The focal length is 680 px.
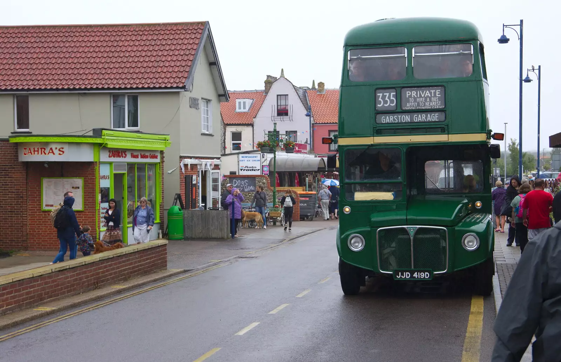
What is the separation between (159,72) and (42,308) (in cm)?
1664

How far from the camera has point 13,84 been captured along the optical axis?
1043 inches

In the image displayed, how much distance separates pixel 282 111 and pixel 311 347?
57.3 meters

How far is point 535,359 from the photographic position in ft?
10.1

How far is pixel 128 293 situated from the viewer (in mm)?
12898

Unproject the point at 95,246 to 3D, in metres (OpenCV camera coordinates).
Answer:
(-4.03, 1.42, 14.90)

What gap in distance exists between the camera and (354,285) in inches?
469

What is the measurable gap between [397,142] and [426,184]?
135 centimetres

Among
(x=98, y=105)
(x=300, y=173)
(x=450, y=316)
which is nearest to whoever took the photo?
(x=450, y=316)

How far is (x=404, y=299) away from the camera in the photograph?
11.6 metres

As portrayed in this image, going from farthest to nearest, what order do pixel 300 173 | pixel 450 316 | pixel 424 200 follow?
1. pixel 300 173
2. pixel 424 200
3. pixel 450 316

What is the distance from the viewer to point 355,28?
12227 millimetres

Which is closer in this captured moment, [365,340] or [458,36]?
[365,340]

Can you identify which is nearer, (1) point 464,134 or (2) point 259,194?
(1) point 464,134

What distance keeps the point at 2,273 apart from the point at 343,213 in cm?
825

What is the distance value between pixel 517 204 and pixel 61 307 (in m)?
10.6

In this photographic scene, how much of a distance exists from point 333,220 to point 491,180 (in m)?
22.3

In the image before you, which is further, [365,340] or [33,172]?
[33,172]

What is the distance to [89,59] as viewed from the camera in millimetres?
27312

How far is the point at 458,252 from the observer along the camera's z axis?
10977 mm

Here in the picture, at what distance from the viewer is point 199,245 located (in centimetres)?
2208

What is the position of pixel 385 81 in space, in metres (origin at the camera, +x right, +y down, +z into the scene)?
(1.82, -1.73, 11.81)

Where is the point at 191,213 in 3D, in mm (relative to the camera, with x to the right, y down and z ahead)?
(-3138, 1168, 24219)
